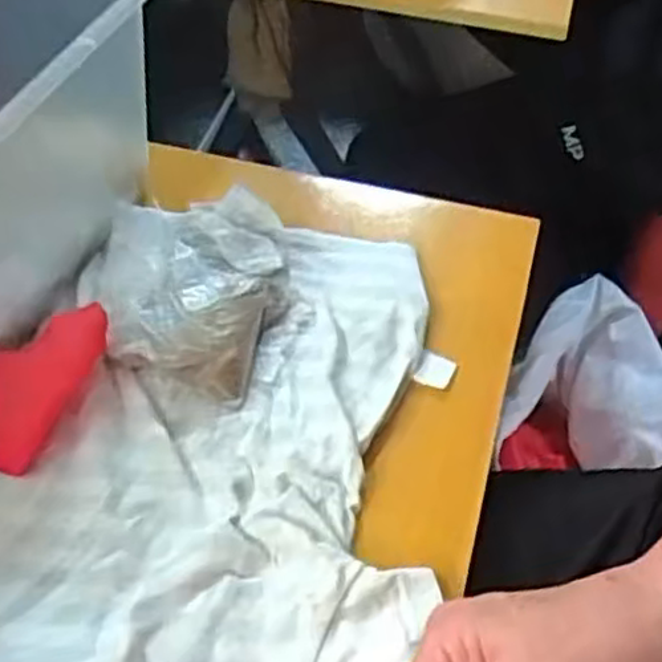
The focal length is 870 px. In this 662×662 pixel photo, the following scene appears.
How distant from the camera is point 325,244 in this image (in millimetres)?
527

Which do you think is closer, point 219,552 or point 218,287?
point 219,552

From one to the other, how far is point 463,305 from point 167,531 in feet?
0.66

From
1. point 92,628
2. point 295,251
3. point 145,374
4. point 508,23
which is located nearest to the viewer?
point 92,628

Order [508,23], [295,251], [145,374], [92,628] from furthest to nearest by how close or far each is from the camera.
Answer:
1. [508,23]
2. [295,251]
3. [145,374]
4. [92,628]

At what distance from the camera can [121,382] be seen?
0.47 metres

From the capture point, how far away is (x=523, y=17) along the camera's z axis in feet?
1.95

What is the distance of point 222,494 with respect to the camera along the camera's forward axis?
0.43 meters

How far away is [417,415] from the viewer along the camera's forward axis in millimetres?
456

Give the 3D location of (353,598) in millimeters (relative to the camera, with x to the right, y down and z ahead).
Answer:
(11, 117, 396)

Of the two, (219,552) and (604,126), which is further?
(604,126)

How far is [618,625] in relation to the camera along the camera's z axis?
1.031 feet

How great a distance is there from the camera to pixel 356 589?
39.7 cm

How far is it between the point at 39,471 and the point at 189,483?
74 mm

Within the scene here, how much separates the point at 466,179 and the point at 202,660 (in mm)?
503

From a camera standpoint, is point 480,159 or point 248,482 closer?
point 248,482

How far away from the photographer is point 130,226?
508 mm

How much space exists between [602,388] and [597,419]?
0.114 feet

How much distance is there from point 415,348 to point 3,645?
0.23m

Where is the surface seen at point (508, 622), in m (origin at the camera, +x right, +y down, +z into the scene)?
(0.066, 0.107, 0.325)

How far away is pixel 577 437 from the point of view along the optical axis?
2.819 ft

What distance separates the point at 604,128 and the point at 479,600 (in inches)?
20.19

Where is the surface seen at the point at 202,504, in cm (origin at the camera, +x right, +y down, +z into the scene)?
(-6.0, 8.2, 43.3)
